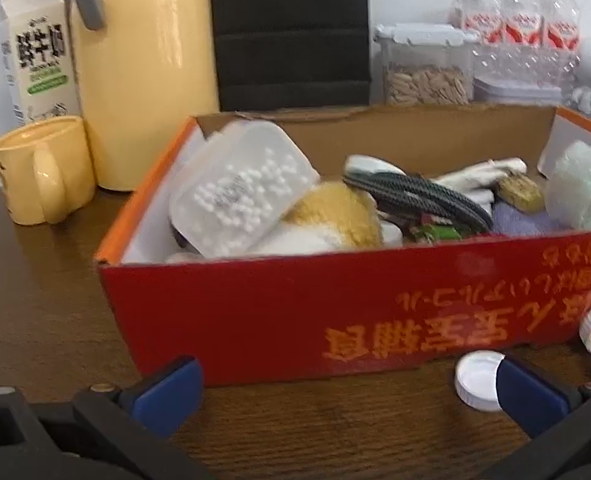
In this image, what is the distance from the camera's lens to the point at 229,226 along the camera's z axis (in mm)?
203

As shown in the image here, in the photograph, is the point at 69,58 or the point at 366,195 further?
the point at 69,58

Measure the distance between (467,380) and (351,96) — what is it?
1.322ft

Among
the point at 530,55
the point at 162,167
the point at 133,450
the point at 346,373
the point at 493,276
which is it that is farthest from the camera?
the point at 530,55

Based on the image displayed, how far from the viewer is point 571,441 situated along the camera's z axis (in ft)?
0.217

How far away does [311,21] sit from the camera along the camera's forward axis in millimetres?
479

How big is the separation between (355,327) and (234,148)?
0.092 metres

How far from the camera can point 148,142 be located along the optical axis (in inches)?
15.70

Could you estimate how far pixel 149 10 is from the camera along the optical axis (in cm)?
34.9

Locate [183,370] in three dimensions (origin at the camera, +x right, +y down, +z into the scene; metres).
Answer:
(-0.033, 0.037, 0.129)

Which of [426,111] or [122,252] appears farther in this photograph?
[426,111]

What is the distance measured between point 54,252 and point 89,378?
158mm

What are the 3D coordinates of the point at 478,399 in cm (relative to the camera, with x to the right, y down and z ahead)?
(7.6, 6.8, 17.6)

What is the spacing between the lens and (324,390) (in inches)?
7.87

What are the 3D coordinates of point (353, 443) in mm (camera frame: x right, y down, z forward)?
(22, 82, 173)

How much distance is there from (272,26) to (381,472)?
0.467 m

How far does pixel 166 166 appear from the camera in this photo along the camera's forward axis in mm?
272

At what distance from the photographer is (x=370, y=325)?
0.610ft

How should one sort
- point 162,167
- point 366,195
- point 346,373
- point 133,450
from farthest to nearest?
point 162,167 > point 366,195 > point 346,373 > point 133,450

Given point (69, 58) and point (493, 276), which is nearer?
point (493, 276)

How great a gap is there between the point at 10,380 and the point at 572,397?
260 mm

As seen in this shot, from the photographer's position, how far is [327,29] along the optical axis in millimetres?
481

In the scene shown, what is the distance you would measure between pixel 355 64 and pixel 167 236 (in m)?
0.352
